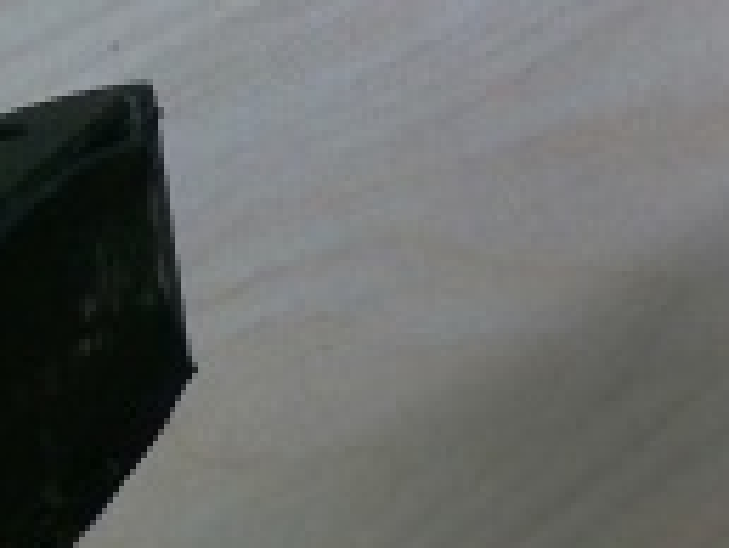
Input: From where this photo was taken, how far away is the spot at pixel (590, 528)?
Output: The spot at pixel (590, 528) sits about 0.138 meters away.
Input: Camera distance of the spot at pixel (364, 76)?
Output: 0.147 meters, roughly.
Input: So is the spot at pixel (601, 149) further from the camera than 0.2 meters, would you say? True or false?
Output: false
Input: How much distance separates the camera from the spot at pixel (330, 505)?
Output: Roughly 0.144 meters from the viewpoint.
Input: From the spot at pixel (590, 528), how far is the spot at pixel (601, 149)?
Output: It's about 0.042 meters.
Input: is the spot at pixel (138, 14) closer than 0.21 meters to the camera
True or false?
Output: true
